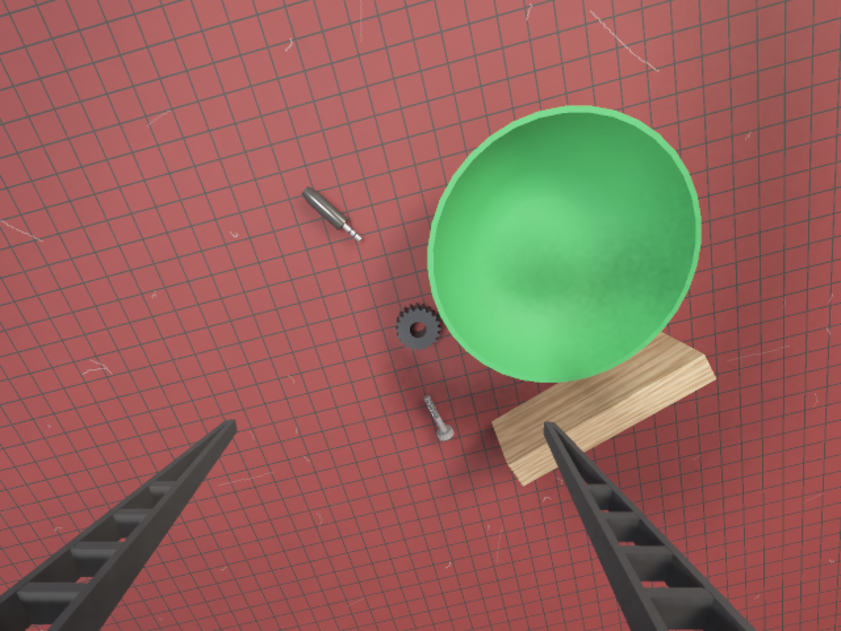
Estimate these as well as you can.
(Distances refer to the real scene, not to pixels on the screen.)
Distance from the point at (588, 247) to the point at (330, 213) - 6.4 inches
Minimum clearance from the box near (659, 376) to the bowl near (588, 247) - 0.6 inches
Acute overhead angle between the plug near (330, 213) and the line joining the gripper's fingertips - 43°
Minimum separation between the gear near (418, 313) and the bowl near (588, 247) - 0.7 inches
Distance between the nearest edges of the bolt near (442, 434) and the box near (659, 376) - 1.1 inches
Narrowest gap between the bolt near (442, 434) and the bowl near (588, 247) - 2.3 inches
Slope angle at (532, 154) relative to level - 46°
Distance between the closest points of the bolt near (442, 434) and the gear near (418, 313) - 1.5 inches
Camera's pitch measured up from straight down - 16°
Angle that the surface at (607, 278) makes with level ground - 35°
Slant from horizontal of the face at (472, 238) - 36°
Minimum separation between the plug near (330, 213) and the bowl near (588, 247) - 2.0 inches
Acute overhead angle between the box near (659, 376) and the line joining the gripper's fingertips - 34°
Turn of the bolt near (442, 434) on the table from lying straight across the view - 65°
